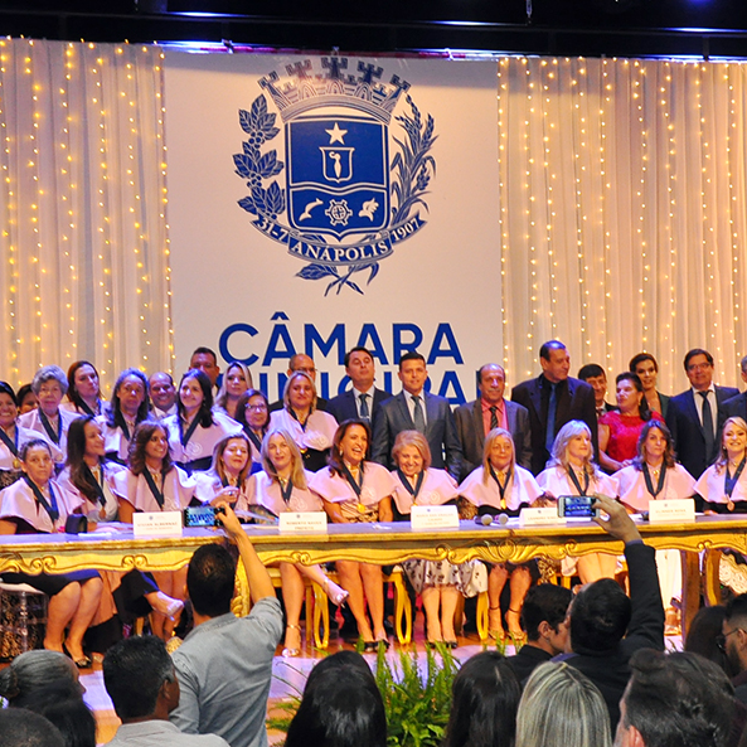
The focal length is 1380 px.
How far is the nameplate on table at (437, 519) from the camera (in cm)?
578.9
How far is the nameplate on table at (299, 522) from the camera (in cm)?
556.2
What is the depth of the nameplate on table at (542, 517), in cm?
584.8
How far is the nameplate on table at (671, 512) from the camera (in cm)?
588.7
